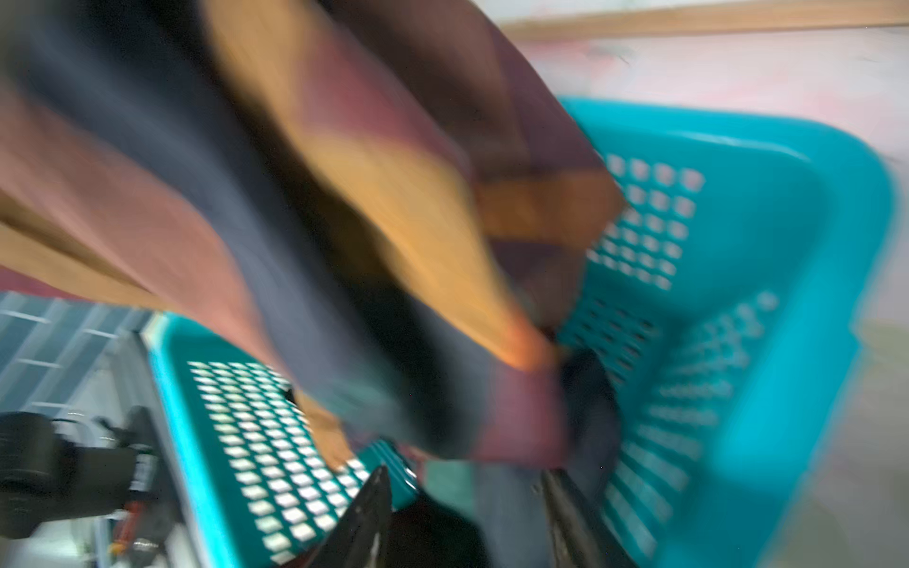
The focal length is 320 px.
### does the gripper's pointing line pass within 50 mm of the teal basket at x=705, y=184
Format: JSON
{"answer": false}

